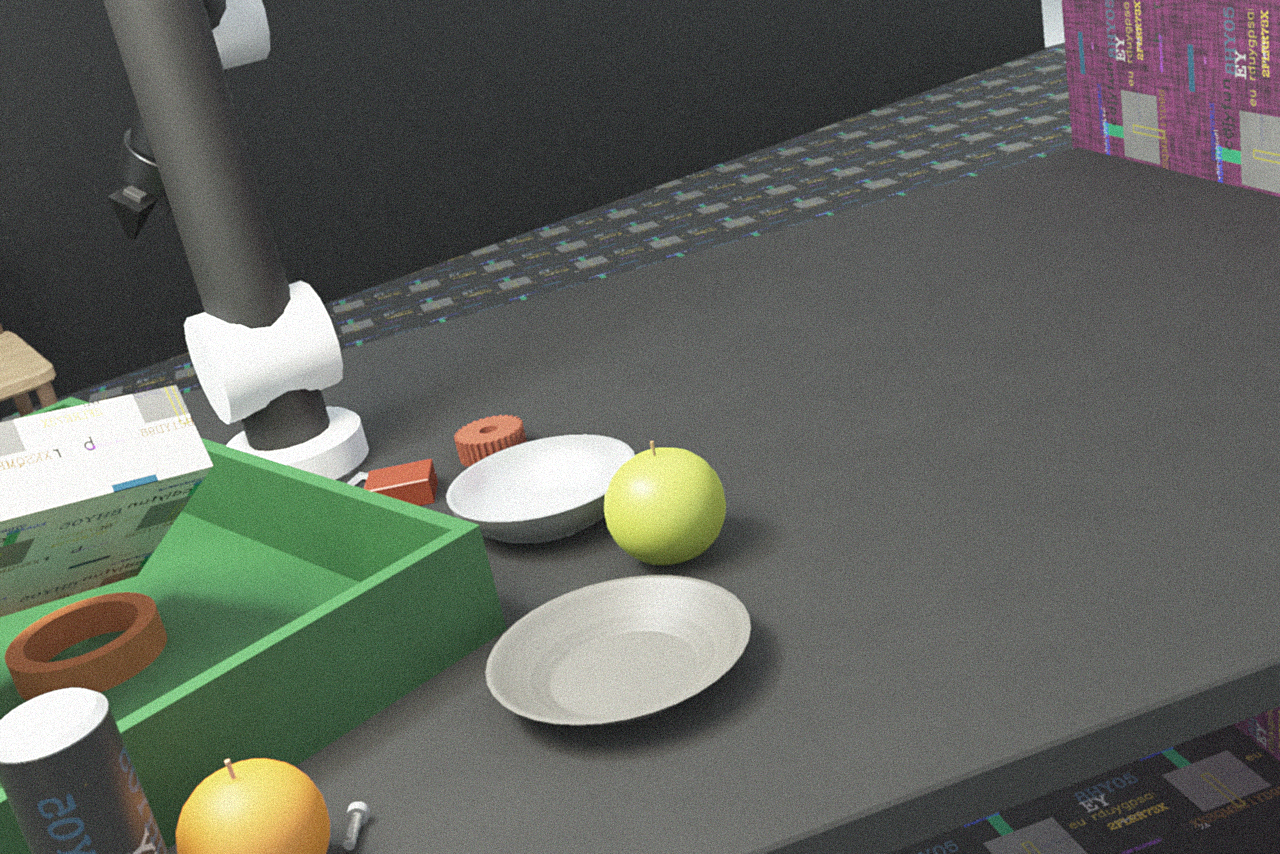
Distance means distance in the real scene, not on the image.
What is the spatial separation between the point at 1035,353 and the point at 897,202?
528mm

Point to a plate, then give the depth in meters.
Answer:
(618, 650), 0.842 meters

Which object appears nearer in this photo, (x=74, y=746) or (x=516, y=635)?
(x=74, y=746)

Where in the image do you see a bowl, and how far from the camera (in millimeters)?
[539, 488], 1070 millimeters

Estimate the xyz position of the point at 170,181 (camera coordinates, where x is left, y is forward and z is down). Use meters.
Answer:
(0.362, 1.096, -0.189)

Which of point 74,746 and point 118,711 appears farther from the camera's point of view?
point 118,711

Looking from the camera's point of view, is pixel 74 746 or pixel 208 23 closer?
pixel 74 746

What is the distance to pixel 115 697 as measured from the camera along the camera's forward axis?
91.0 centimetres

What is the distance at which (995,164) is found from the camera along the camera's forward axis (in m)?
4.367

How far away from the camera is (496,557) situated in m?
0.995

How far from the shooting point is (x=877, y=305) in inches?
52.09

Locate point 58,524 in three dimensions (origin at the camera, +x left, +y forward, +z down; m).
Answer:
(0.338, 0.826, 0.057)

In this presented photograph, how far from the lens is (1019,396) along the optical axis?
1.074 metres

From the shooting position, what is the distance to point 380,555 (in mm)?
954

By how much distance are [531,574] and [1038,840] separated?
0.924 meters

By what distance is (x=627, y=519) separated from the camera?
0.903m

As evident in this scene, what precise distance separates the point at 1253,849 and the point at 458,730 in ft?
3.630

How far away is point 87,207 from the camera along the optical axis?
393.7 centimetres

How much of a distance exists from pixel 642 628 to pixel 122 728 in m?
0.298
